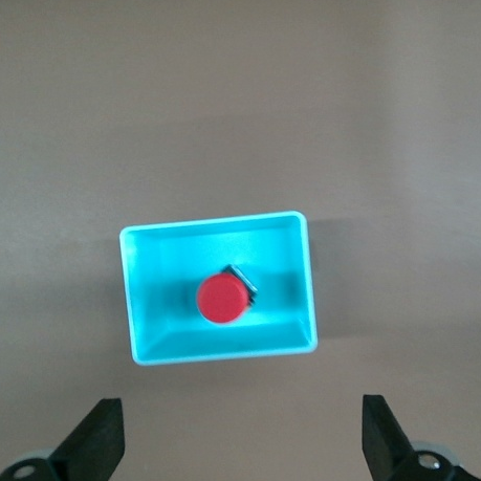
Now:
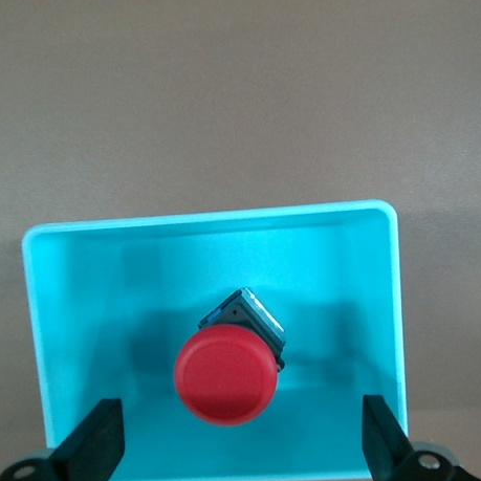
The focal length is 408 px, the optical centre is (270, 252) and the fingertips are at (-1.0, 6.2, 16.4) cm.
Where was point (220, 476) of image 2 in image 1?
[221, 352]
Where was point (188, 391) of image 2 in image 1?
[202, 305]
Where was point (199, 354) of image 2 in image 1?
[208, 287]
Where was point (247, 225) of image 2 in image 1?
[234, 228]
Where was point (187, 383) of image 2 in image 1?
[202, 301]
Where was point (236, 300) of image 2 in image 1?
[228, 268]
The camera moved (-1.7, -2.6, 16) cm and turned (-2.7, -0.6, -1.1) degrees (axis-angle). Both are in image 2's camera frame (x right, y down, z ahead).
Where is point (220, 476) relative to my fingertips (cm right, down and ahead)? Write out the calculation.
Same point in image 1: (221, 352)
Lens distortion: small
Corrected for the turn = (221, 352) rotated by (2.7, 0.6, 1.1) degrees = (224, 331)
Disparity in y = 331 − 476 = -145 px
Pixels from centre = 331 − 252 = 79 px
Depth = (focal length × move down − pixels from centre × move ahead) / disparity = (408 × (-2.6) − 79 × 16) / (-145) = (-1060.8 − 1264) / (-145) = -2324.8 / (-145) = 16.0 cm
Right of the camera = (x − centre x) × depth / focal length = (220 − 270) × 16.0 / 408 = -2.0 cm
Down from the camera = (y − centre y) × depth / focal length = (476 − 252) × 16.0 / 408 = 8.8 cm
From the fingertips = (right, down, depth) − fingertips = (-2.0, 8.8, 16.0) − (-1.0, 6.2, 16.4) = (-1.0, 2.6, -0.4) cm
Between the fingers? no
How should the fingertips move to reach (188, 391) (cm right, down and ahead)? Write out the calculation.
Same point in image 1: (202, 305)
Lens distortion: small
Corrected for the turn = (202, 305) rotated by (2.7, 0.6, 1.1) degrees = (206, 284)
Disparity in y = 284 − 391 = -107 px
Pixels from centre = 284 − 252 = 32 px
Depth = (focal length × move down − pixels from centre × move ahead) / disparity = (408 × (-2.6) − 32 × 16) / (-107) = (-1060.8 − 512) / (-107) = -1572.8 / (-107) = 14.7 cm
Right of the camera = (x − centre x) × depth / focal length = (188 − 270) × 14.7 / 408 = -3.0 cm
Down from the camera = (y − centre y) × depth / focal length = (391 − 252) × 14.7 / 408 = 5.0 cm
From the fingertips = (right, down, depth) − fingertips = (-3.0, 5.0, 14.7) − (-1.0, 6.2, 16.4) = (-2.0, -1.2, -1.7) cm
Between the fingers? maybe
